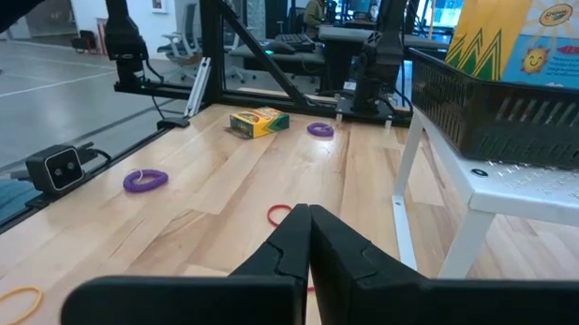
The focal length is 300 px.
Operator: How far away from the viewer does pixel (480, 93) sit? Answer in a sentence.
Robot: The range from the camera to pixel (480, 93) is 7.0 inches.
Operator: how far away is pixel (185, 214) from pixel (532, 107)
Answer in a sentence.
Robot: Going straight from pixel (532, 107) to pixel (185, 214) covers 13.1 inches.
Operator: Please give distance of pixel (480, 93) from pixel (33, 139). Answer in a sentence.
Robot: A straight line from pixel (480, 93) to pixel (33, 139) would be 98.3 inches long.
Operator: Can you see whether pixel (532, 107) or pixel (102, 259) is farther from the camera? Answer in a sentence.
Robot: From the camera's viewpoint, the farther of pixel (532, 107) and pixel (102, 259) is pixel (102, 259).
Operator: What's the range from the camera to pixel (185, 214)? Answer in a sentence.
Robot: Along the camera's viewing axis, pixel (185, 214) is 14.0 inches out.
